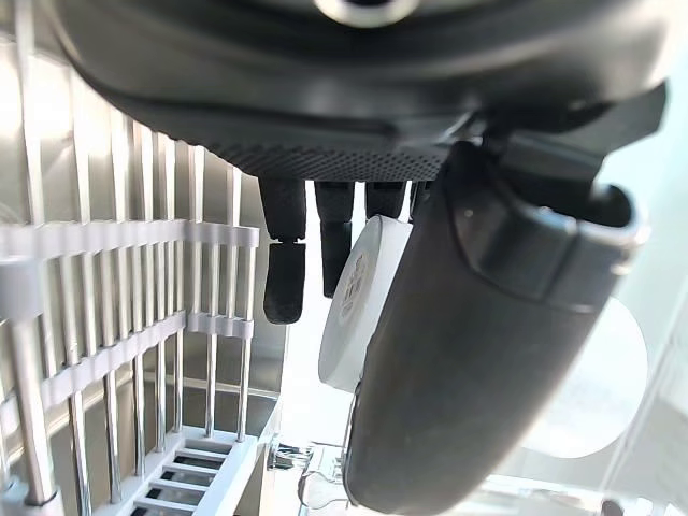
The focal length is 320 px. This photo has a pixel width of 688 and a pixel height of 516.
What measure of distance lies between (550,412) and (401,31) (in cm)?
13.3

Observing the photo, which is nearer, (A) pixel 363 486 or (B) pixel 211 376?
(A) pixel 363 486

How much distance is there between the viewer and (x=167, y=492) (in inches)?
10.14

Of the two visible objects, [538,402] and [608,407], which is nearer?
[538,402]

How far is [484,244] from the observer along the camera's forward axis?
47 millimetres

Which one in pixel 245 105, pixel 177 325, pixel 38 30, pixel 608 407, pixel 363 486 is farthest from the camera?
pixel 177 325

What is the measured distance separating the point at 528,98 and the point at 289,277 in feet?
0.377

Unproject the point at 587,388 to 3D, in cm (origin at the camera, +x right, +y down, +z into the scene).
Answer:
(8.5, 4.2, 11.9)

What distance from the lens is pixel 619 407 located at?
118 millimetres

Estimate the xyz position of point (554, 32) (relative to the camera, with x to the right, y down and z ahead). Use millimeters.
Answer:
(23, -28, 37)

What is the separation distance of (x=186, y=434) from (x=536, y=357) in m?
0.358

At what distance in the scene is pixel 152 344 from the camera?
26.2 cm

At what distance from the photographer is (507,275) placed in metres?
0.046

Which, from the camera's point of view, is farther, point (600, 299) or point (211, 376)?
point (211, 376)

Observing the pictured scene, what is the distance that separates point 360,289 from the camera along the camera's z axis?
0.363ft

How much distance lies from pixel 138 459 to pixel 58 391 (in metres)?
0.115

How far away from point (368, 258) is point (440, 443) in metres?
0.065

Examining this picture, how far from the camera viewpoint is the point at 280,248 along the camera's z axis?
142 millimetres

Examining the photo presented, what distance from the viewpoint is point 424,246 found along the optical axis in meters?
0.055

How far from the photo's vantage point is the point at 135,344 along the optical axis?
243 mm

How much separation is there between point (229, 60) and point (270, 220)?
0.310 feet

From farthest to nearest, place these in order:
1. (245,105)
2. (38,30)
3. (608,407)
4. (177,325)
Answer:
(177,325), (38,30), (608,407), (245,105)

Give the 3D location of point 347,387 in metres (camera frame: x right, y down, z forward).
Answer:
(-0.004, 0.040, 0.112)
